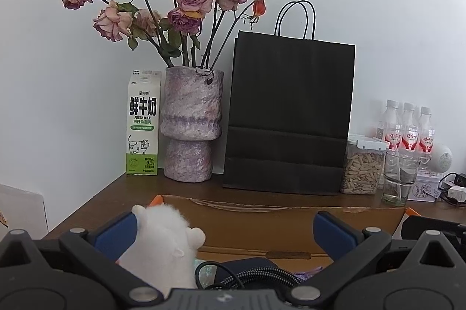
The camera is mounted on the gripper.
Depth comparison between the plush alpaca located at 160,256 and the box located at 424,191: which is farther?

the box

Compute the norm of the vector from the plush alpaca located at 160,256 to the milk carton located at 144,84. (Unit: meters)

0.481 meters

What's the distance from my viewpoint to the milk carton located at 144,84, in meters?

0.572 meters

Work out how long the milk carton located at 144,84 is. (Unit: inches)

9.2 inches

